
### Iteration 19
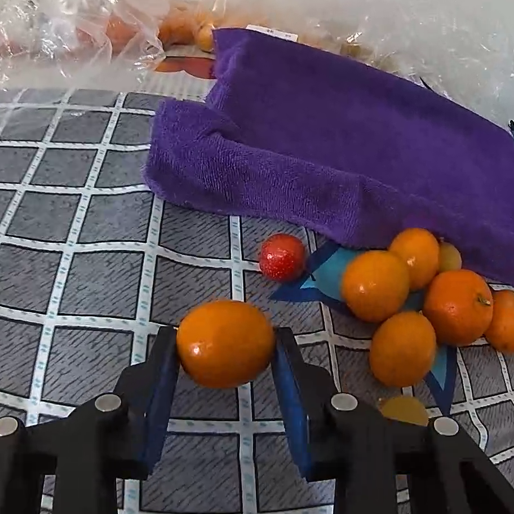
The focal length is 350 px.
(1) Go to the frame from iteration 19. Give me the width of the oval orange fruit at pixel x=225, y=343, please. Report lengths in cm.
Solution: 3.1 cm

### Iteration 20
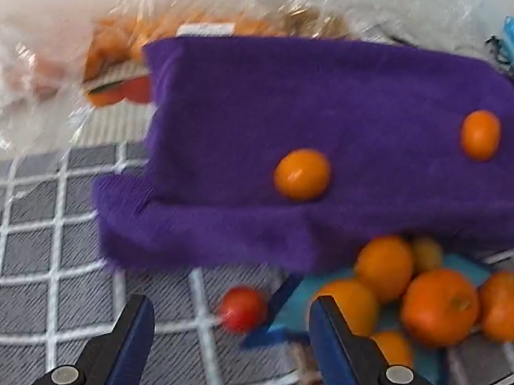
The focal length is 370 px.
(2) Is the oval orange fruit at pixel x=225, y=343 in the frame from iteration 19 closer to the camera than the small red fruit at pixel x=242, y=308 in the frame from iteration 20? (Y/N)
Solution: Y
